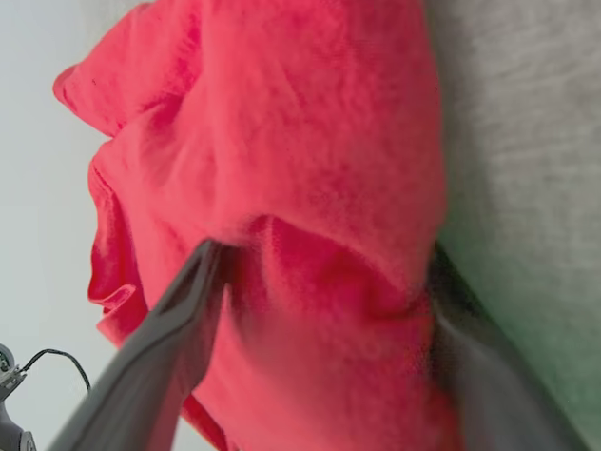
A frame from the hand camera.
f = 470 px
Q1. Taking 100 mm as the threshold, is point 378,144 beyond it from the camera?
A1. No.

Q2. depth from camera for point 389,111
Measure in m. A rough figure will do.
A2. Roughly 0.07 m from the viewpoint.

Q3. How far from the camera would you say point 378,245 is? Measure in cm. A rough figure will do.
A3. 8 cm or so.

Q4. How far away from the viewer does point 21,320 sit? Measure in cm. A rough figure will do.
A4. Depth: 83 cm.

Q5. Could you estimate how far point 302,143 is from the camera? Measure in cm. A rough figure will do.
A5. Approximately 8 cm.

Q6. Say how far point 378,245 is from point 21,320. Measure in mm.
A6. I get 924 mm.

